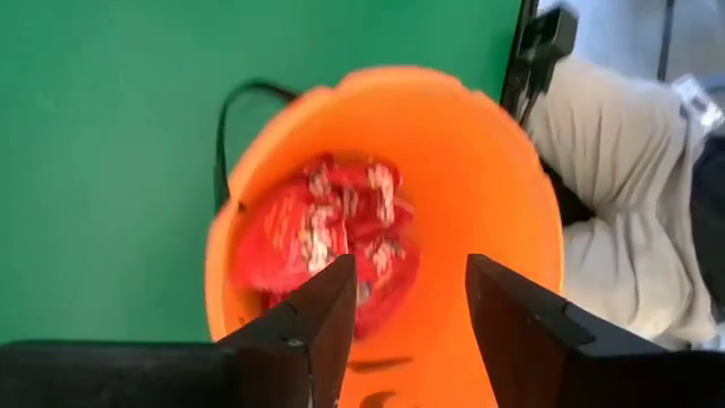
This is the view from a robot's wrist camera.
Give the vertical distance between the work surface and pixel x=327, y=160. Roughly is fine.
about 22 mm

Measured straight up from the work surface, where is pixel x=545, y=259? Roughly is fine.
about 128 mm

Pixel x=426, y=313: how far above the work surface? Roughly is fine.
about 51 mm

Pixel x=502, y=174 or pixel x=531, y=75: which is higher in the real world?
pixel x=502, y=174

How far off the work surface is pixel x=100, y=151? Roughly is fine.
about 0 mm

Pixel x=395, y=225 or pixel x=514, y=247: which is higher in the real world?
pixel x=514, y=247

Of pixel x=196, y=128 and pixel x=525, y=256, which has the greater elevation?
pixel x=525, y=256

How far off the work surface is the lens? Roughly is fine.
about 270 mm

